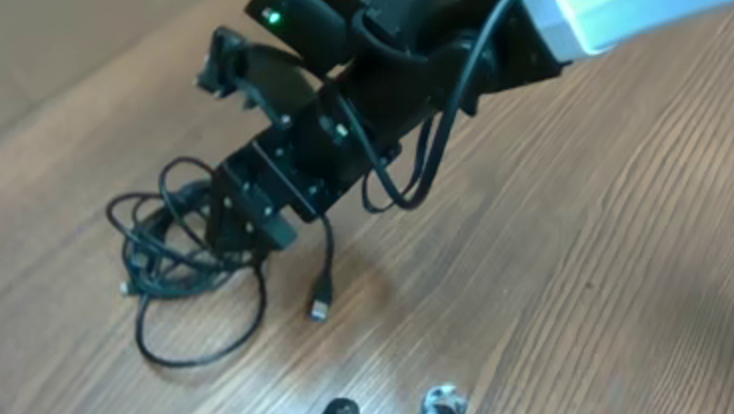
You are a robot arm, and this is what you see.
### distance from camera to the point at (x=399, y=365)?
Approximately 53.5 cm

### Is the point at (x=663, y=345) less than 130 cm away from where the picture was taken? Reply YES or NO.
YES

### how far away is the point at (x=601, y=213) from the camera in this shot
Approximately 61.8 cm

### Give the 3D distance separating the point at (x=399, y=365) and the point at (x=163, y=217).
Approximately 26.0 cm

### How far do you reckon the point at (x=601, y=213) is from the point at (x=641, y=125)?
Approximately 13.3 cm

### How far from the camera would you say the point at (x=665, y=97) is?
Approximately 70.6 cm

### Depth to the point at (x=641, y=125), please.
Approximately 68.3 cm

